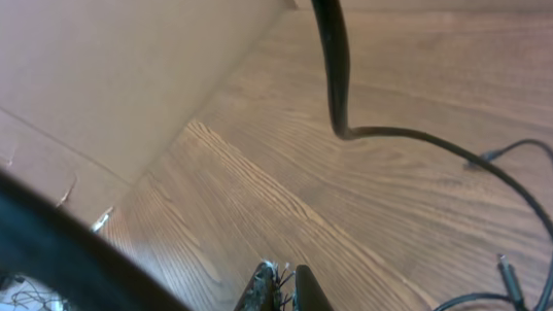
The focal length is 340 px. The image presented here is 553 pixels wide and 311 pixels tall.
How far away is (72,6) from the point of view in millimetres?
666

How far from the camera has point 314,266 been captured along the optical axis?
0.405m

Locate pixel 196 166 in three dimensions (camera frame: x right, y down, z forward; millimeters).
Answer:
(-169, 23, 715)

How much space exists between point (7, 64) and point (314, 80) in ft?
1.887

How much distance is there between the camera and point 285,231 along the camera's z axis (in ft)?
1.519

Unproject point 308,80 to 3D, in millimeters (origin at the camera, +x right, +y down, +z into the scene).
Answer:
(62, -143, 642)

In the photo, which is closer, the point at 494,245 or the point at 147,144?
the point at 494,245

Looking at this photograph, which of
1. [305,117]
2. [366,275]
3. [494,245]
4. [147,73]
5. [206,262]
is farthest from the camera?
[147,73]

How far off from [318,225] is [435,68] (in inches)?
10.89

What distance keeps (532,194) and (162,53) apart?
2.465 ft

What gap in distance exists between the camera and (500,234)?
0.988ft

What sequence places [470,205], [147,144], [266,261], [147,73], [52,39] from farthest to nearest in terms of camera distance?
[147,144] → [147,73] → [52,39] → [266,261] → [470,205]

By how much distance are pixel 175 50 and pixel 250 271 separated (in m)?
0.565

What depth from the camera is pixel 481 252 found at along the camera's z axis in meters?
0.303

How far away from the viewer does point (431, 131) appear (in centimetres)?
41.1

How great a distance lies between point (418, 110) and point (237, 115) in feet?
1.320

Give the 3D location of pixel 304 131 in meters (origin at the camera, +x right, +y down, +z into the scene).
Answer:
(0.048, -0.041, 0.564)

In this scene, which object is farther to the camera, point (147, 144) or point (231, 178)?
point (147, 144)

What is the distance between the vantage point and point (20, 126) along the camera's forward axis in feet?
2.249

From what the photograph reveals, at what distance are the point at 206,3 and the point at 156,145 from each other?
1.198ft

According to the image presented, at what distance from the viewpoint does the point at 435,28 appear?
0.513m

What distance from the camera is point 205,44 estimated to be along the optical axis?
832 mm

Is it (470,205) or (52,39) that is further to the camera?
(52,39)
